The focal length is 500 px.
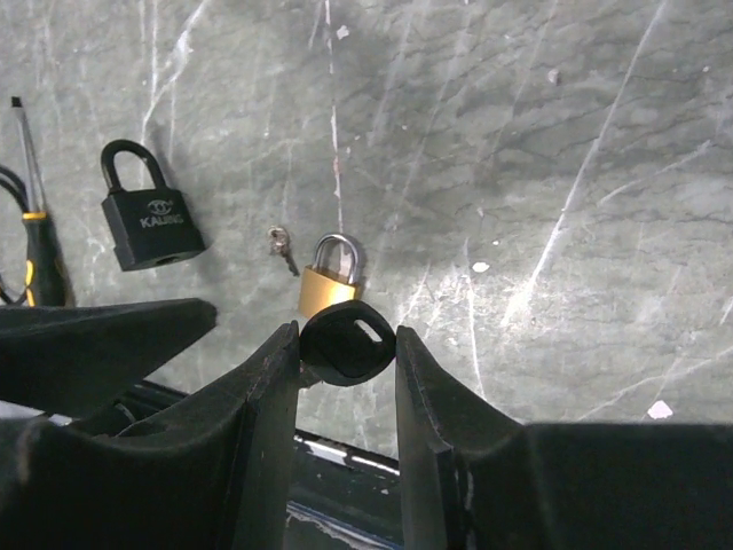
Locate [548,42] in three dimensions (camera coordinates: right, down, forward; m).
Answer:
(0.079, -0.101, 0.214)

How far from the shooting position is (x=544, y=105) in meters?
0.221

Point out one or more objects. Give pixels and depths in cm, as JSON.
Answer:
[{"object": "black padlock", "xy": [151, 225], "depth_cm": 32.1}, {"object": "brass padlock", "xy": [333, 275], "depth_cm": 29.9}, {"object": "black-and-yellow screwdriver", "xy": [39, 241], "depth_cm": 44.1}]

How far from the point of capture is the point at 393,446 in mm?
40

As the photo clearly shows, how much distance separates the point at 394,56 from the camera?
249 millimetres

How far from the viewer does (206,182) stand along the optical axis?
338 millimetres

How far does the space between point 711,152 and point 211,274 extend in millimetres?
303

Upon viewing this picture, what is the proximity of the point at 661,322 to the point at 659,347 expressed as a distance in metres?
0.012

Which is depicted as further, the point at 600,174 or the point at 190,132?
the point at 190,132

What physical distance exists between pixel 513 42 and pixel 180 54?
0.703ft

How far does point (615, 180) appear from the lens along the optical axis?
0.705 ft

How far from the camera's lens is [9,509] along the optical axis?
3.0 cm

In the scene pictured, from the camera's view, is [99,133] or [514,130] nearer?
[514,130]

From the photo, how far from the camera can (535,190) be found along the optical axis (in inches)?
9.16

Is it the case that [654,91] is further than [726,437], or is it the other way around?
[654,91]

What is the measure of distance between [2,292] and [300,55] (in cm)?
46.0

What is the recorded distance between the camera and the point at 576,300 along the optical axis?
9.31 inches

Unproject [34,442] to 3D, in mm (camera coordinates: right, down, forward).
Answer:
(-22, 11, 33)
